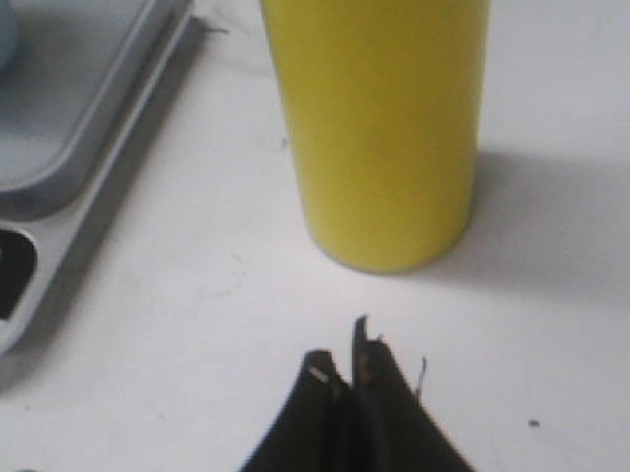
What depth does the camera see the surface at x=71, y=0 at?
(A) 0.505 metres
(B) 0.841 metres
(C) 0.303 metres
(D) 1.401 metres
C
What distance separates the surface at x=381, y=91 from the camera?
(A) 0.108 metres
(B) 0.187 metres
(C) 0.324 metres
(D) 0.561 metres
B
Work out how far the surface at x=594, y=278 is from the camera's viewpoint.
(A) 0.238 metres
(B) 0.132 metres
A
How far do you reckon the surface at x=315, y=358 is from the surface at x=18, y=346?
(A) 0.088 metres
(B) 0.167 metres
B
